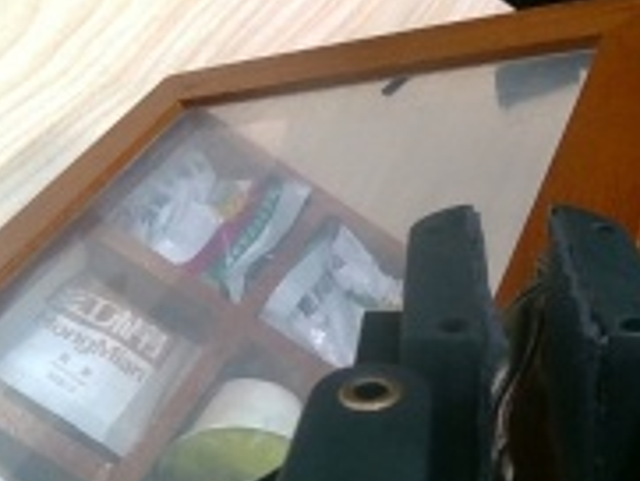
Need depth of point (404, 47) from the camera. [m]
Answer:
It's 0.236 meters away.
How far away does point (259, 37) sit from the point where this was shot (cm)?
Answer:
I'd estimate 41.7 centimeters.
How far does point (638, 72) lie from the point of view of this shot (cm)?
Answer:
Around 17.4 centimeters.
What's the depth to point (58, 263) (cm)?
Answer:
Around 24.7 centimeters.
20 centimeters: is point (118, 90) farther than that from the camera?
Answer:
yes
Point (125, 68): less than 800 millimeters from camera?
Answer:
yes
